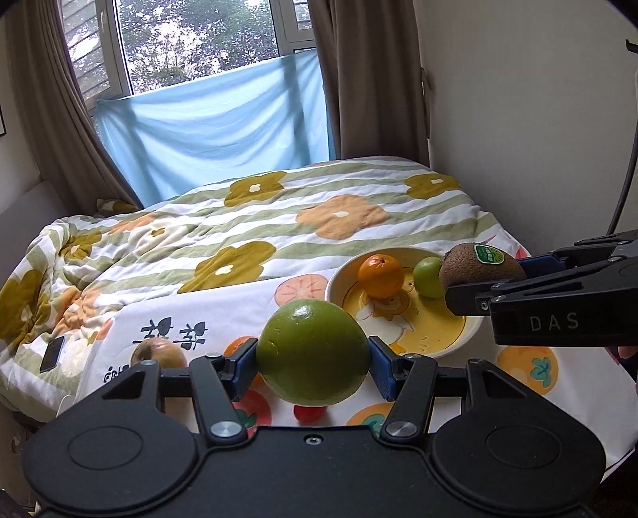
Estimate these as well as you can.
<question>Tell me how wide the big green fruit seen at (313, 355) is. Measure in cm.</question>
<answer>About 5.2 centimeters</answer>
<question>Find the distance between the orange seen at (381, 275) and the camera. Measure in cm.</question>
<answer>About 36.4 centimeters</answer>
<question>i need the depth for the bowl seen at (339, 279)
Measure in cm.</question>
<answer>About 39.8 centimeters</answer>
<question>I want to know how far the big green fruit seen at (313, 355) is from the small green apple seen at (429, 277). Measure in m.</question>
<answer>About 0.279 meters</answer>
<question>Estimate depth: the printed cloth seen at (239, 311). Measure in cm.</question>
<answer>About 41.8 centimeters</answer>
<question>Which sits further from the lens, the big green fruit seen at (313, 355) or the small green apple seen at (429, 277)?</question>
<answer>The small green apple</answer>
